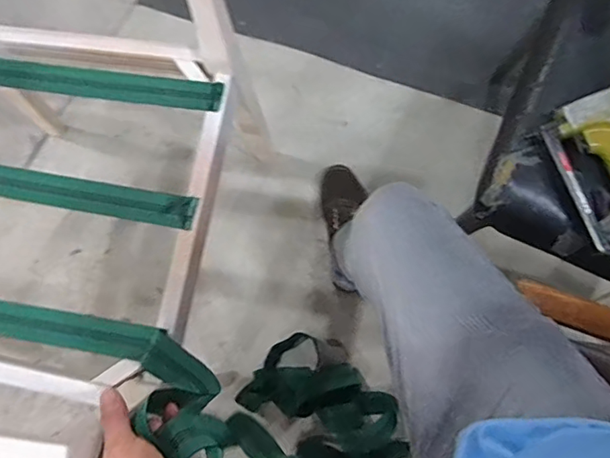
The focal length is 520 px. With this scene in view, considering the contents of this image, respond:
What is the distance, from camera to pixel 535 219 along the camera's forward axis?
683mm

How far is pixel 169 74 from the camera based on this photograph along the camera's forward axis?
77.2 centimetres

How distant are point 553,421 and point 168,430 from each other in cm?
36.8

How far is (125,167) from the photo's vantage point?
3.978 ft

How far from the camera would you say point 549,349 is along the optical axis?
1.611 ft

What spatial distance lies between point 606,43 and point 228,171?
753mm

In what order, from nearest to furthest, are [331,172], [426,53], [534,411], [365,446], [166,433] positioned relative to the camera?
[534,411] → [166,433] → [365,446] → [331,172] → [426,53]

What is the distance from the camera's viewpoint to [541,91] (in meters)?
0.714

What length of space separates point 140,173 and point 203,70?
51.9 centimetres

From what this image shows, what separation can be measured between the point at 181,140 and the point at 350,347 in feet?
1.981

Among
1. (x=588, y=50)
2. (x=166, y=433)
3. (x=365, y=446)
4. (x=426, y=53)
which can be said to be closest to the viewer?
(x=166, y=433)

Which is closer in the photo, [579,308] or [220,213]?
[579,308]

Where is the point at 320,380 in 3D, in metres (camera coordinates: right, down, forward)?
(0.031, 0.304, 1.043)

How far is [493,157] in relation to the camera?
0.709 metres

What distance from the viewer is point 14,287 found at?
115.2 centimetres

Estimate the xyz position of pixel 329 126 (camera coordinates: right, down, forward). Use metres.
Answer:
(0.057, -0.236, 1.173)

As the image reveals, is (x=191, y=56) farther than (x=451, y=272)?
Yes

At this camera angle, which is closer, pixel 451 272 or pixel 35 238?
pixel 451 272

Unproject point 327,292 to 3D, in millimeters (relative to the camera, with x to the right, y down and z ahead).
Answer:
(48, 135, 1098)

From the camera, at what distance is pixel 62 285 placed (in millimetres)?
1154

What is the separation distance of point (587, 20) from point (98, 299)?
1066 millimetres

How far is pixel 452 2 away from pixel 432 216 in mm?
887

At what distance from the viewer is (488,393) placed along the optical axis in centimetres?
48.7
